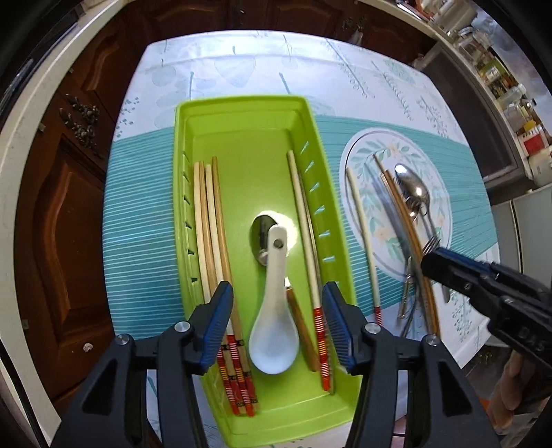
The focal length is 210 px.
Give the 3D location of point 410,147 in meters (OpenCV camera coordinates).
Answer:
(0.198, -0.126, 0.245)

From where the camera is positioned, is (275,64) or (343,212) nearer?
(343,212)

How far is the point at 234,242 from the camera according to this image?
0.176m

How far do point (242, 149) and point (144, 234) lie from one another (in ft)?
0.401

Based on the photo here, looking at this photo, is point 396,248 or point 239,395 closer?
point 239,395

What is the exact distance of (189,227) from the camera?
154mm

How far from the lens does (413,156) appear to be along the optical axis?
0.794ft

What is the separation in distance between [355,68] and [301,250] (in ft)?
1.096

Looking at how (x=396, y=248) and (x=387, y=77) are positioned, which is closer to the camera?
(x=396, y=248)

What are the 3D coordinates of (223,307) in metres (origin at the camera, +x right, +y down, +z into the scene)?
(-0.026, 0.037, 0.100)

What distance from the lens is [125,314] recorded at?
0.149 m

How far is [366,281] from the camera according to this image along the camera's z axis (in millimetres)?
195

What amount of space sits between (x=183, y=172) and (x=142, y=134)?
101 mm

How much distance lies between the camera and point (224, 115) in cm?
17.0

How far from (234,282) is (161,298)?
6.8 centimetres

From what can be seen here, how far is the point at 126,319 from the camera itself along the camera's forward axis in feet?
0.487

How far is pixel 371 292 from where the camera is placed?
19.4 centimetres
